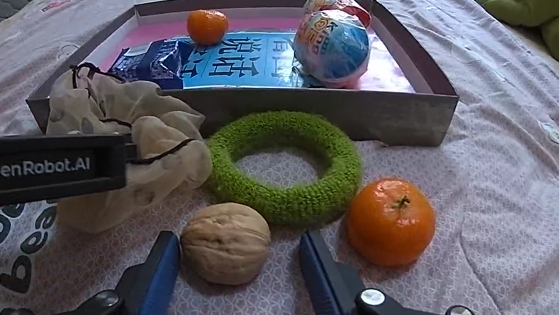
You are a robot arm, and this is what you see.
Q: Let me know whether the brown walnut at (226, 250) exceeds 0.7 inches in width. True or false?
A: True.
